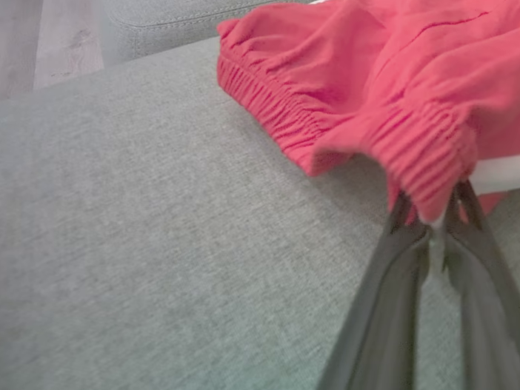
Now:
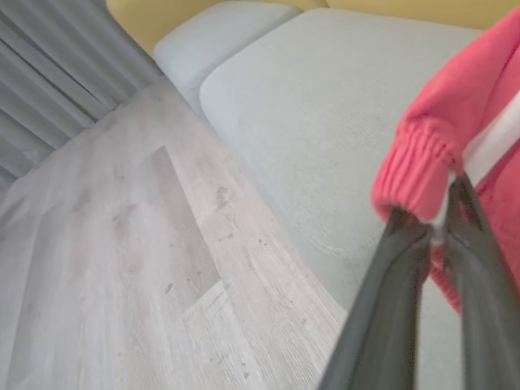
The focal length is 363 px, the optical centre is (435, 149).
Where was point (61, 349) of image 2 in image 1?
out of view
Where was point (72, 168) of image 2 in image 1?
out of view
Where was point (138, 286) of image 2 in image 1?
out of view
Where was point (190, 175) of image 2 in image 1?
[57, 11]
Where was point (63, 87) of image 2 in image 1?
out of view
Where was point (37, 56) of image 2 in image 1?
out of view
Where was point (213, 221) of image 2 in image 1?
[55, 57]
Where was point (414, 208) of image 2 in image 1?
moved
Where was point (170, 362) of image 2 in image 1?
out of view
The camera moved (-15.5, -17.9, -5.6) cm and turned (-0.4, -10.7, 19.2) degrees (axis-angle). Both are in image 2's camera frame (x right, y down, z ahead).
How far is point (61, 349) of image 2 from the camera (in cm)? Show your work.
In image 1: out of view, so can't triangulate
Depth by eye ≈ 102.7 cm
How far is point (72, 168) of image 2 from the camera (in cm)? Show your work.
In image 1: out of view, so can't triangulate
Depth by eye ≈ 207.5 cm
